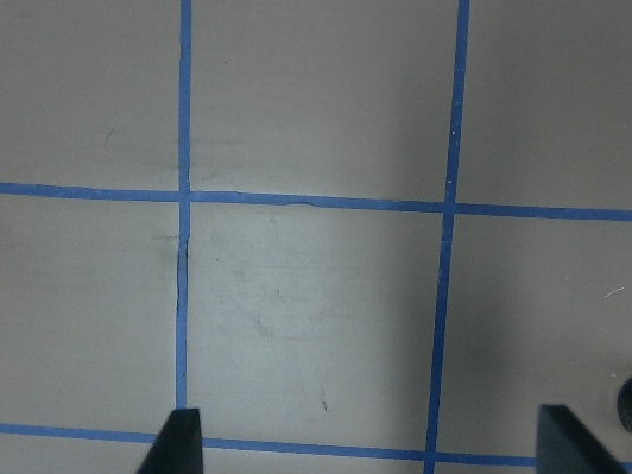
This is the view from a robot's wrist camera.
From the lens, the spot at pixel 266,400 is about 20.8 inches away.
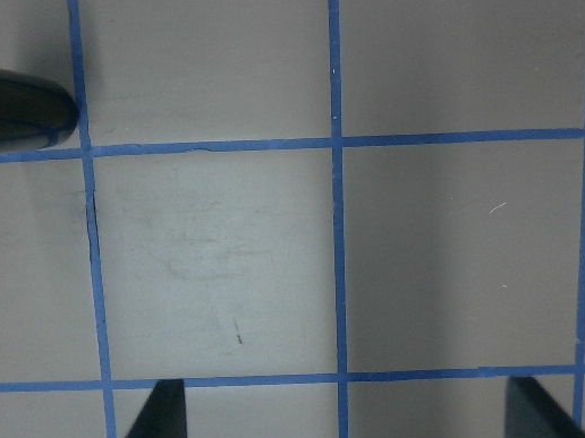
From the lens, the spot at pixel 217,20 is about 18.9 inches away.
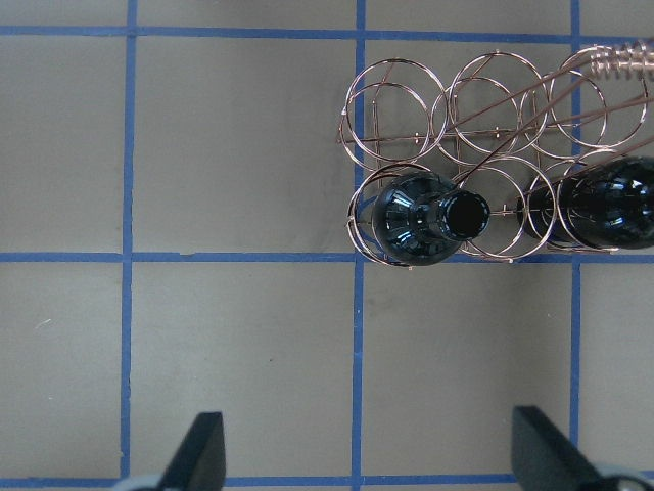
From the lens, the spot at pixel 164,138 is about 19.6 inches away.
